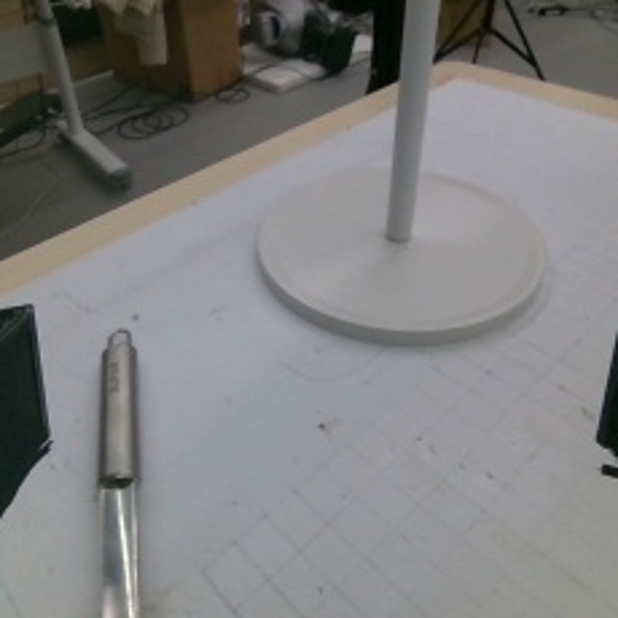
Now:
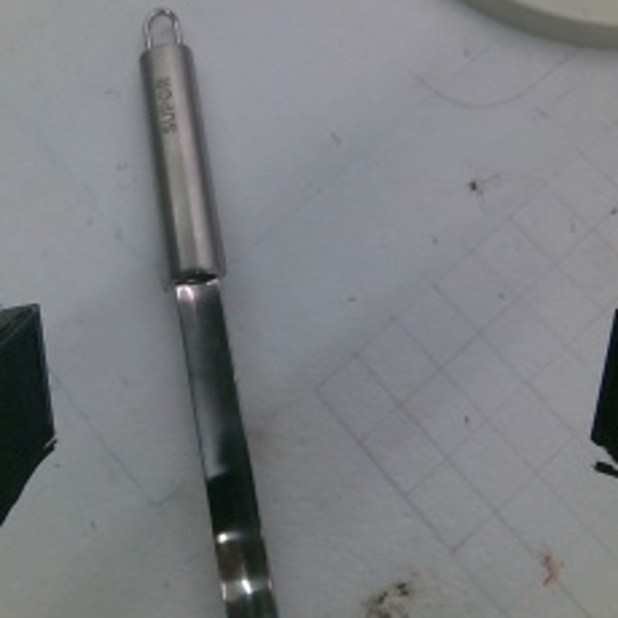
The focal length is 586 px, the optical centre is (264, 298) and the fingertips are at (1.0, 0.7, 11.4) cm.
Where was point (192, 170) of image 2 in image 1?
[125, 413]
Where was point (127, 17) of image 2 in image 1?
[99, 334]
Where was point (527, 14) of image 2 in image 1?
[351, 327]
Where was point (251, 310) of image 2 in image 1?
[157, 513]
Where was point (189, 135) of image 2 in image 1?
[127, 394]
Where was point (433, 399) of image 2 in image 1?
[294, 574]
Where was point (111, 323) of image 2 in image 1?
[47, 526]
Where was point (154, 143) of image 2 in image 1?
[102, 400]
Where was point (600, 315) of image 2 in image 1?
[416, 507]
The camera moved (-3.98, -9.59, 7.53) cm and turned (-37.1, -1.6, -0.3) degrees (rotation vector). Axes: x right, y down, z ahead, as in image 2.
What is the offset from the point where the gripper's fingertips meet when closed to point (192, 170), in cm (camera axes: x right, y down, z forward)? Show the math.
Same point in image 1: (125, 413)
Lens distortion: small
Corrected for the turn = (125, 413) rotated by (37.1, 1.6, 0.3) degrees = (131, 12)
Parallax in y = 12 - 170 = -158 px
Pixels from centre = 12 - 298 = -286 px
Depth = (focal length × move down - pixels from centre × move ahead) / parallax = (586 × (-9.59) - (-286) × 7.53) / (-158) = (-5619.74 - (-2153.58)) / (-158) = -3466.16 / (-158) = 21.9 cm
Right of the camera = (x - centre x) × depth / focal length = (192 - 264) × 21.9 / 586 = -2.7 cm
Down from the camera = (y - centre y) × depth / focal length = (170 - 298) × 21.9 / 586 = -4.8 cm
From the fingertips = (right, down, depth) - fingertips = (-2.7, -4.8, 21.9) - (1.0, 0.7, 11.4) = (-3.7, -5.5, 10.5) cm
If I closed now, would that point be between the fingertips? no
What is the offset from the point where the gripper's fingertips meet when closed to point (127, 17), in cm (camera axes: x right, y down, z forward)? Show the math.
Same point in image 1: (99, 334)
Lens distortion: small
Corrected for the turn = (99, 334) rotated by (37.1, 1.6, 0.3) degrees = (87, -91)
Parallax in y = -91 - 17 = -108 px
Pixels from centre = -91 - 298 = -389 px
Depth = (focal length × move down - pixels from centre × move ahead) / parallax = (586 × (-9.59) - (-389) × 7.53) / (-108) = (-5619.74 - (-2929.17)) / (-108) = -2690.57 / (-108) = 24.9 cm
Right of the camera = (x - centre x) × depth / focal length = (127 - 264) × 24.9 / 586 = -5.8 cm
Down from the camera = (y - centre y) × depth / focal length = (17 - 298) × 24.9 / 586 = -11.9 cm
From the fingertips = (right, down, depth) - fingertips = (-5.8, -11.9, 24.9) - (1.0, 0.7, 11.4) = (-6.8, -12.6, 13.5) cm
If I closed now, would that point be between the fingertips? no
